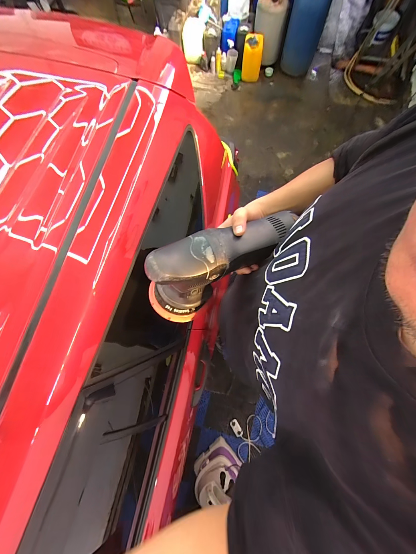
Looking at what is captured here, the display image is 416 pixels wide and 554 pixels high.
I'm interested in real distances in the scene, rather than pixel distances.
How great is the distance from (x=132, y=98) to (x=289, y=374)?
2.340 m

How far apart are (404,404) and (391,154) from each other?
0.235 m

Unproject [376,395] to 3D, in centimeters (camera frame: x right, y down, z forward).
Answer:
(12.4, 8.7, 16.5)

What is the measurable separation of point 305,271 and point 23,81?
2741 mm

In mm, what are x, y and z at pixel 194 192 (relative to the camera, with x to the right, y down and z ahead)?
(-161, -1040, 2765)

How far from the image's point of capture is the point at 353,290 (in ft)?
0.642

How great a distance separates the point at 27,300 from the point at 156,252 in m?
2.449

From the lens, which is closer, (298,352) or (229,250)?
(298,352)

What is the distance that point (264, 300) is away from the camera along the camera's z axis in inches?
13.33

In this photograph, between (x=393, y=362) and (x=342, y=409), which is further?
(x=342, y=409)

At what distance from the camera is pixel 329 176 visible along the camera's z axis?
0.413m

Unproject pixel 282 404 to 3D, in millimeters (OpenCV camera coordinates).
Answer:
(83, 142, 249)

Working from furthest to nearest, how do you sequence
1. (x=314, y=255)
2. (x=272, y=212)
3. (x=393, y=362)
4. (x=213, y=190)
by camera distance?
1. (x=213, y=190)
2. (x=272, y=212)
3. (x=314, y=255)
4. (x=393, y=362)

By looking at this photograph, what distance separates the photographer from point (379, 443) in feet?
0.525

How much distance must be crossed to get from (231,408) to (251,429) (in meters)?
0.233

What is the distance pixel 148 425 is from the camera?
2.302 feet

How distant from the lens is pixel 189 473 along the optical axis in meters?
1.878

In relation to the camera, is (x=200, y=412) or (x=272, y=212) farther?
(x=200, y=412)

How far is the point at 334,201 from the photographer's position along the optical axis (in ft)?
0.866

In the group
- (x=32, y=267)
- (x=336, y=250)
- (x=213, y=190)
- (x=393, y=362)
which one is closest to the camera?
(x=393, y=362)

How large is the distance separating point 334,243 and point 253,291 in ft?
0.555

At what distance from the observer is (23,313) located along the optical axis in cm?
211.4

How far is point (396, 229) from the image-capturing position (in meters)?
0.181
